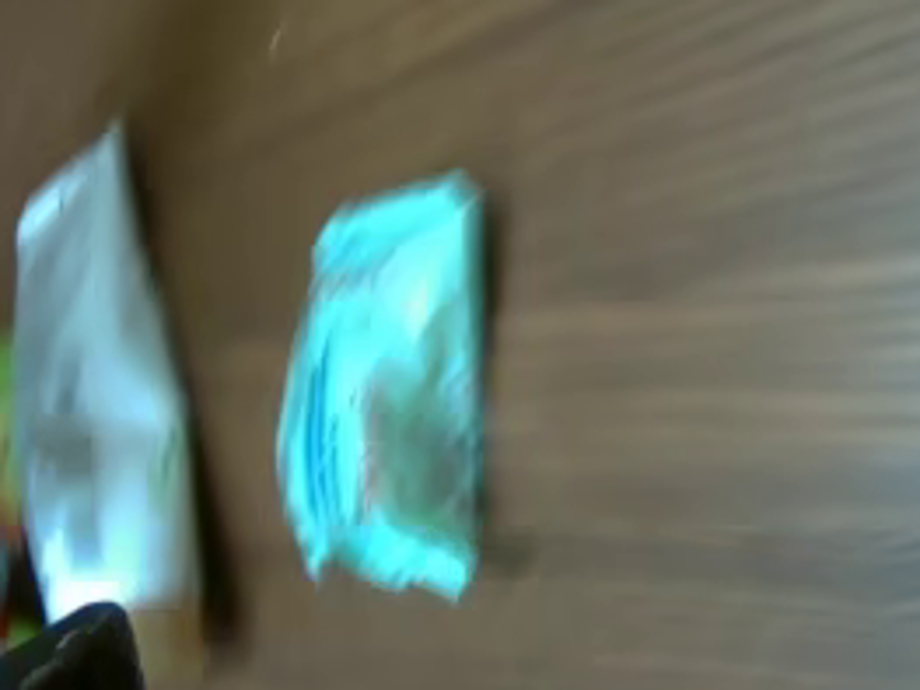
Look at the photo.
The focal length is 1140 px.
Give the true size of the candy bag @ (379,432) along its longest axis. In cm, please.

roughly 12.3 cm

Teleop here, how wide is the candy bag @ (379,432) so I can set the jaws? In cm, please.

roughly 6.1 cm

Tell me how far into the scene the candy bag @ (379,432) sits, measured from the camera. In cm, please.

roughly 34.4 cm

